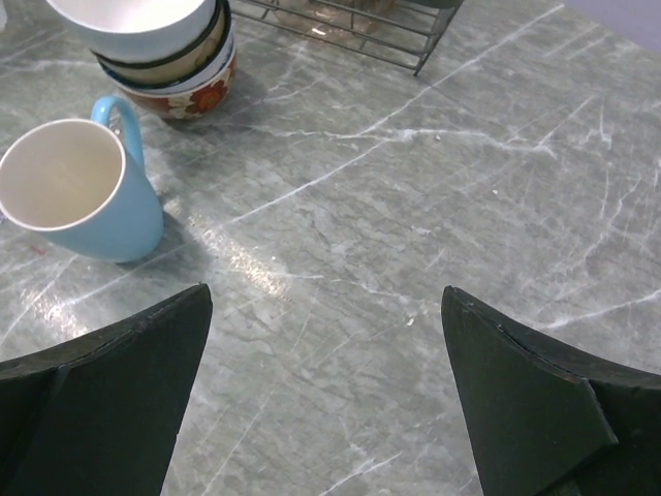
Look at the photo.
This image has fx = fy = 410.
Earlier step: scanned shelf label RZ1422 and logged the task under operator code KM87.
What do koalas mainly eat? Koalas mainly eat eucalyptus leaves.
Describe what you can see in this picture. A light blue mug and a stack of bowls sit on a grey marbled surface near a wire rack, with two dark gripper fingers at the bottom of the view.
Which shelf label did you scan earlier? Shelf label RZ1422
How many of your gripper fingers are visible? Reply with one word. Two
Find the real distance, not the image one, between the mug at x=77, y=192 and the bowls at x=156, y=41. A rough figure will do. I get 13 centimeters.
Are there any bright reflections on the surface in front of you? Yes, light is glinting off the shiny surface on the left side.
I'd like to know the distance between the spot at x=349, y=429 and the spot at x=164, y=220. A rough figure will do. Just about 24 centimeters.
